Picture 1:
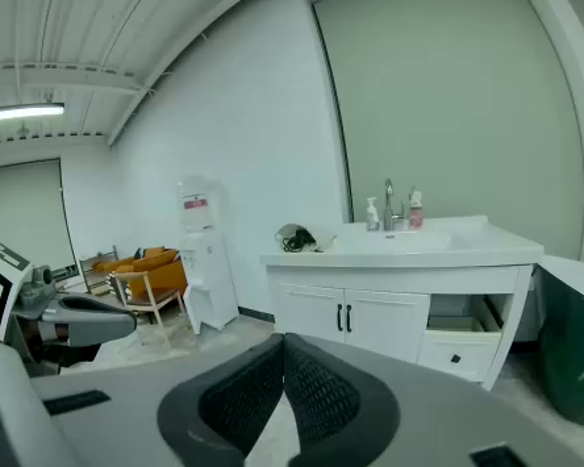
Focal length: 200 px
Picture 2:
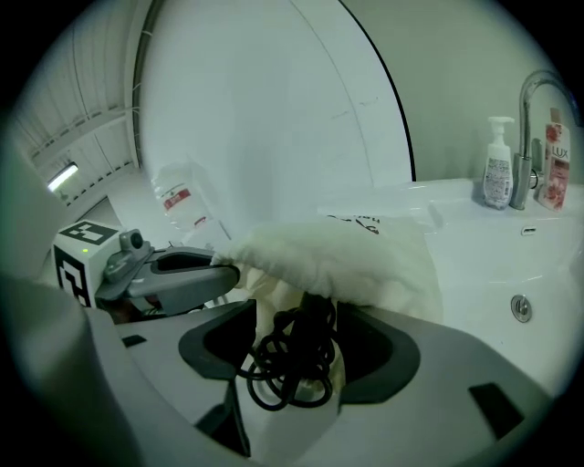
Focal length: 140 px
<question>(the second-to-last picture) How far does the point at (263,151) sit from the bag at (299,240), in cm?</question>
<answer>The Euclidean distance from the bag at (299,240) to the point at (263,151) measures 77.4 centimetres.</answer>
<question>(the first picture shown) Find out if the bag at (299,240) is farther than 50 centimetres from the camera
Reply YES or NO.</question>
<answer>YES</answer>
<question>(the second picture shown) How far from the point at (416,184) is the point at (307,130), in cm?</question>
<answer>The 3D distance between the point at (307,130) and the point at (416,184) comes to 29.5 centimetres.</answer>
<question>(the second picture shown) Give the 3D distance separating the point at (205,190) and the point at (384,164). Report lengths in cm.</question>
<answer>Measured point to point, the point at (205,190) and the point at (384,164) are 98.1 centimetres apart.</answer>
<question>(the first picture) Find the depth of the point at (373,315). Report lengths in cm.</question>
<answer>The range from the camera to the point at (373,315) is 66.7 centimetres.</answer>
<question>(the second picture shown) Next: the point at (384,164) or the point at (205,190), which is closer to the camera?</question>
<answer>In the comparison between the point at (384,164) and the point at (205,190), the closer to the camera is the point at (384,164).</answer>
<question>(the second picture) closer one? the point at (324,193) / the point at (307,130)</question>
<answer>Between the point at (324,193) and the point at (307,130), the one that comes first in depth is the point at (307,130).</answer>
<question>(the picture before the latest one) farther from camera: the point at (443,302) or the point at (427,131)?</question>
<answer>Comparing how far the point at (443,302) and the point at (427,131) are from the camera, the farther is the point at (427,131).</answer>
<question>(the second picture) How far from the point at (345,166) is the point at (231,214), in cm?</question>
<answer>A straight line from the point at (231,214) to the point at (345,166) would be 68.5 centimetres long.</answer>
